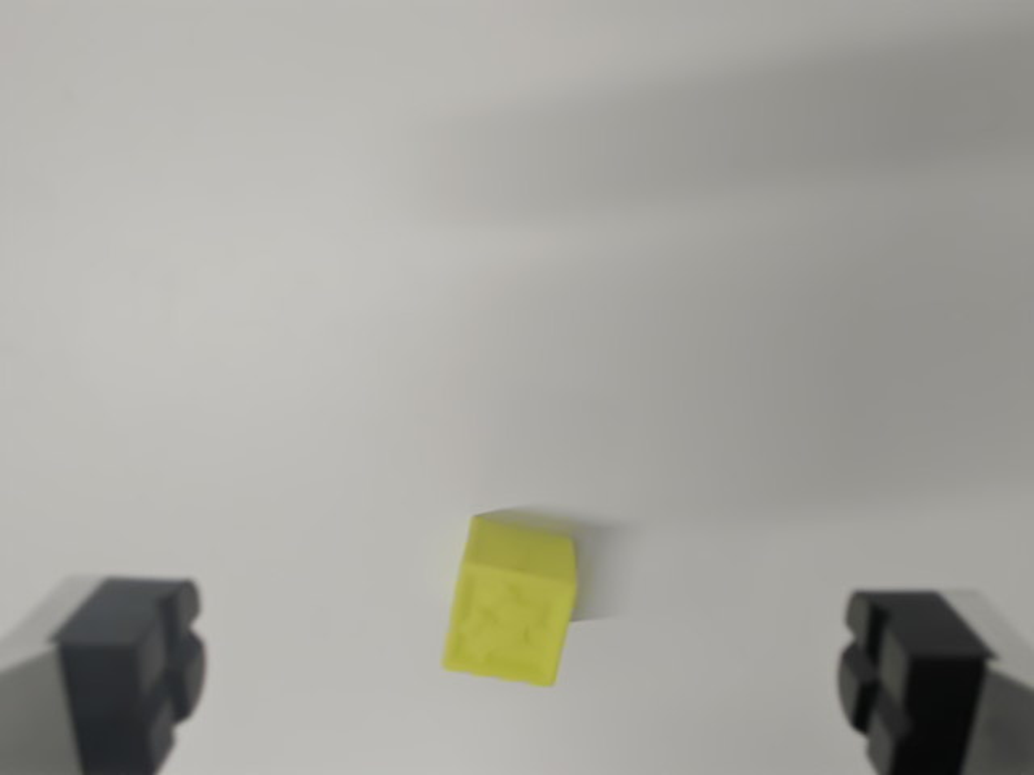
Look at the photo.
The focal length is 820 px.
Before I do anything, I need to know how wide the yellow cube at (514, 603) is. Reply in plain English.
Measured across, the yellow cube at (514, 603) comes to 0.056m.
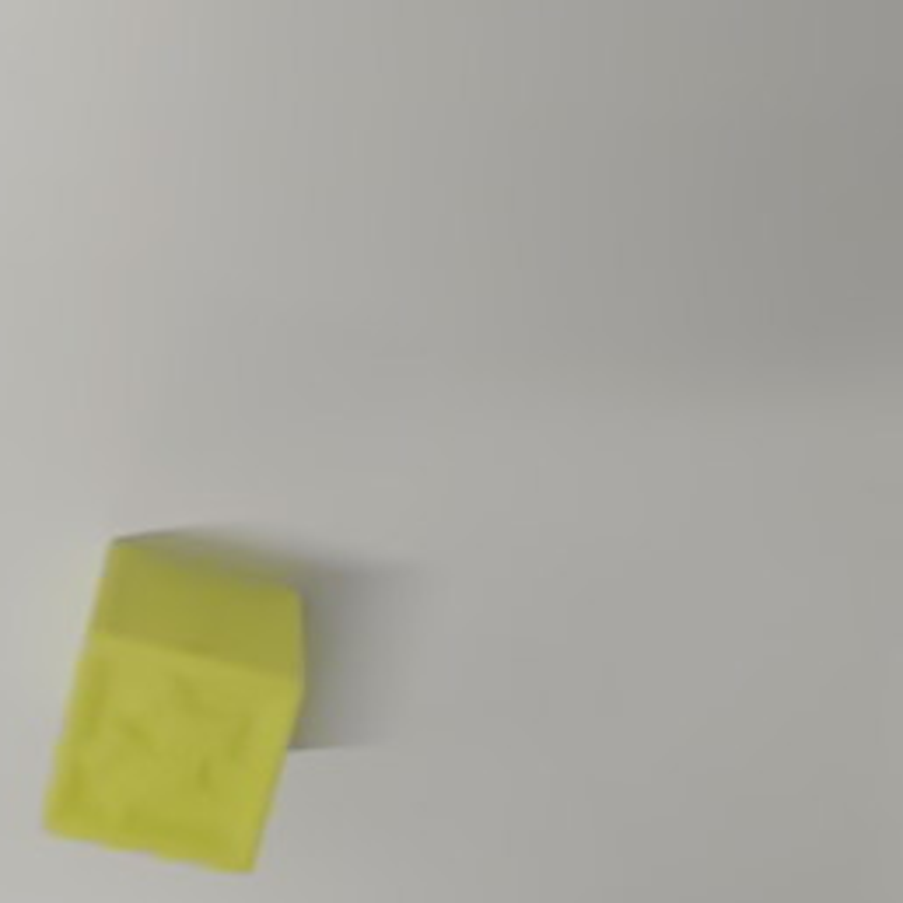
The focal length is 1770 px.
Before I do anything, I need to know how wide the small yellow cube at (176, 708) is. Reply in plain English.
Measured across, the small yellow cube at (176, 708) comes to 0.057m.
